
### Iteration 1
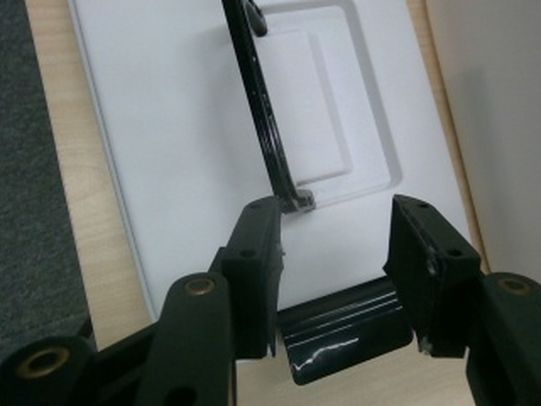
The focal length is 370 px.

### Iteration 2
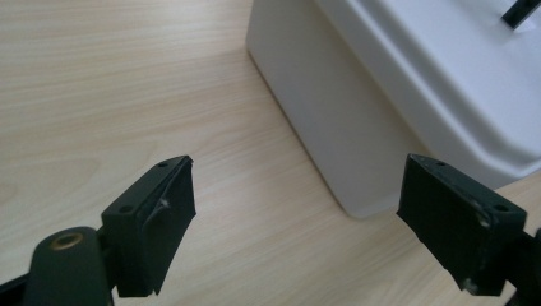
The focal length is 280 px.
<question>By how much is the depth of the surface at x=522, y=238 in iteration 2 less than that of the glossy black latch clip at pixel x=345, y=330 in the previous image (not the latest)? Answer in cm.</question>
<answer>10.5 centimeters</answer>
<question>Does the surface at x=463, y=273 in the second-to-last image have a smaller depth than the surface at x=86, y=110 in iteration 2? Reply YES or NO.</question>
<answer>YES</answer>
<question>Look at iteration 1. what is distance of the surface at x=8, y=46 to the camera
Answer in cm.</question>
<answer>83.3 centimeters</answer>
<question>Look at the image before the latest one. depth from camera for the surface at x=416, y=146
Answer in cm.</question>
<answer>20.2 centimeters</answer>
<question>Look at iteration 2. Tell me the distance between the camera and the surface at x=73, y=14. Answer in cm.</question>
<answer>24.3 centimeters</answer>
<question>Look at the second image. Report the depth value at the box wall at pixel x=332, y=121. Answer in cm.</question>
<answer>20.9 centimeters</answer>
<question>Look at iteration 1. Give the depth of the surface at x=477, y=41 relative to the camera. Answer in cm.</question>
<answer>18.9 centimeters</answer>
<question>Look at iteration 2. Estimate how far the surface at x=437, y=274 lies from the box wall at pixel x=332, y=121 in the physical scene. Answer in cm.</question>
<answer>15.8 centimeters</answer>
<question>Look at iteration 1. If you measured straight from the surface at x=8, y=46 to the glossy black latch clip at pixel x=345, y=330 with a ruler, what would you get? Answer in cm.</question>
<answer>98.0 centimeters</answer>
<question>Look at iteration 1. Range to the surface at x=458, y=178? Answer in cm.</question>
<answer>22.0 centimeters</answer>
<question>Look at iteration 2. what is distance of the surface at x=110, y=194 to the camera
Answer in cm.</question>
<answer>18.8 centimeters</answer>
